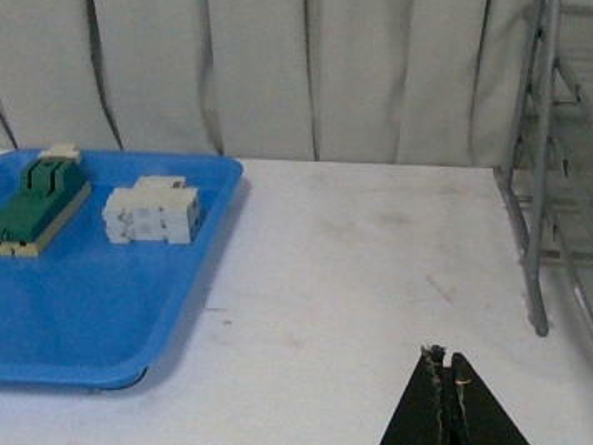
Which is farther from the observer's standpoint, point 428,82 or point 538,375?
point 428,82

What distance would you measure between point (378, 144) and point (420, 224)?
0.430ft

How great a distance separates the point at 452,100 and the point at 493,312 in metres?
0.253

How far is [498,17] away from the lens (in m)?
0.620

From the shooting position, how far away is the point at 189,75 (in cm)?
69.3

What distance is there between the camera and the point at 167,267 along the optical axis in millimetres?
583

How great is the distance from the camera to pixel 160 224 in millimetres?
602

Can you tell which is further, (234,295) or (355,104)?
(355,104)

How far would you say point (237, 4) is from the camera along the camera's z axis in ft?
2.107

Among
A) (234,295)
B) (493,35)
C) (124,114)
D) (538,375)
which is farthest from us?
(124,114)

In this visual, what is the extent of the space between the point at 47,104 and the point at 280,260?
330 mm

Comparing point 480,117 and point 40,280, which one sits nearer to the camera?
point 40,280

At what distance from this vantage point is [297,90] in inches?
27.26

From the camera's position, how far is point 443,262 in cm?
58.0

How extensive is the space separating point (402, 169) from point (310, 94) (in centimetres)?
13.1

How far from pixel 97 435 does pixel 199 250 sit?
0.556 ft

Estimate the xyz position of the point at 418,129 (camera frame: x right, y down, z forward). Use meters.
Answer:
(0.131, -0.100, 0.702)

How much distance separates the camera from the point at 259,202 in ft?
2.228

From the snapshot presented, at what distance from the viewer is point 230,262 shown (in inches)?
23.37

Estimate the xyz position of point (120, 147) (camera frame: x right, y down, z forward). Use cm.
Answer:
(-19.3, -8.4, 76.3)

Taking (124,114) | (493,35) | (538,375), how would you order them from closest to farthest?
(538,375) → (493,35) → (124,114)

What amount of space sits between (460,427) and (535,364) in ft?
1.398

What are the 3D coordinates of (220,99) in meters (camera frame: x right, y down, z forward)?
(-0.078, -0.129, 0.709)
